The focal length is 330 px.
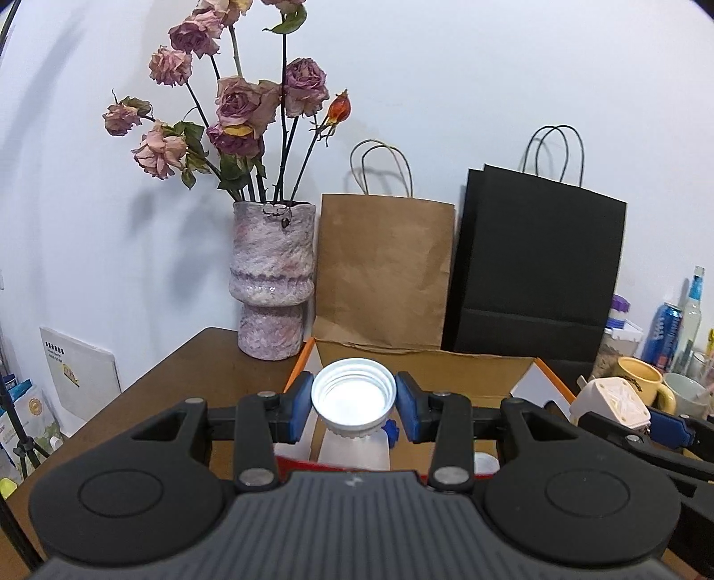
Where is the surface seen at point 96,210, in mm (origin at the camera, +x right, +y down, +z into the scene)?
(-631, -213, 609)

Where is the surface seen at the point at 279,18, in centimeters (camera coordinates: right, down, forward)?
(-14.4, -52.9, 45.4)

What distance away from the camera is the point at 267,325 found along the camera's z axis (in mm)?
498

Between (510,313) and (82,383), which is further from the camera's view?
(82,383)

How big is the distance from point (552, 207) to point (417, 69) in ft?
1.048

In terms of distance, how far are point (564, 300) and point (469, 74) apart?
15.92 inches

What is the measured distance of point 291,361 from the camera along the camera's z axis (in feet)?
1.708

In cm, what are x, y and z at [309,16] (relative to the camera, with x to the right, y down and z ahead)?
(-8.6, -52.1, 44.8)

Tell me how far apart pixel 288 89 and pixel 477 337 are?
41.3 centimetres

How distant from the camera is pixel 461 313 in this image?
45.3 centimetres

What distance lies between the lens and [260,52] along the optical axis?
0.478 m

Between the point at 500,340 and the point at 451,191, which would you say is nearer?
the point at 500,340

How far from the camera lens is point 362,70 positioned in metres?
0.474

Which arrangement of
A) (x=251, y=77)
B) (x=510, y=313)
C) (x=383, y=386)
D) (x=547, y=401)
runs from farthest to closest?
(x=251, y=77)
(x=510, y=313)
(x=547, y=401)
(x=383, y=386)

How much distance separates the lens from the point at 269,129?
0.522 metres

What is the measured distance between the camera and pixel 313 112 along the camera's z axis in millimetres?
357

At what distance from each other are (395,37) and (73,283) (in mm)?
975

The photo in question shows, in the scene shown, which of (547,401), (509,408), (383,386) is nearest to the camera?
(509,408)

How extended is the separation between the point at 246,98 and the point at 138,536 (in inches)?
15.27

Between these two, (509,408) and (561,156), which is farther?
(561,156)

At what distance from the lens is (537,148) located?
0.475m

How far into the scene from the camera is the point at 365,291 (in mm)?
512

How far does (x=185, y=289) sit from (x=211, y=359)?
0.726ft
